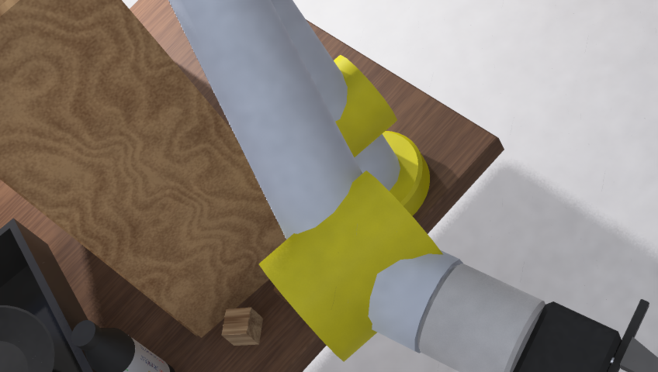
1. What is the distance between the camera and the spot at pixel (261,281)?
125.0 cm
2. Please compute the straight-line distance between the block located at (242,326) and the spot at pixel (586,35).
113.9 cm
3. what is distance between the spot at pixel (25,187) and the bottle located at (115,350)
24.4 cm
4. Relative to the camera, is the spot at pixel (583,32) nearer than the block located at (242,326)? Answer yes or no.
no
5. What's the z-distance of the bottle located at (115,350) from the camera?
113.8 cm
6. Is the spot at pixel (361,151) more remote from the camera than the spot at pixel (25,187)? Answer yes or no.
yes
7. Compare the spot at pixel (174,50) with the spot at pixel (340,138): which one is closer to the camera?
the spot at pixel (340,138)
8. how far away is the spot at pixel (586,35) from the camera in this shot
205.2 cm
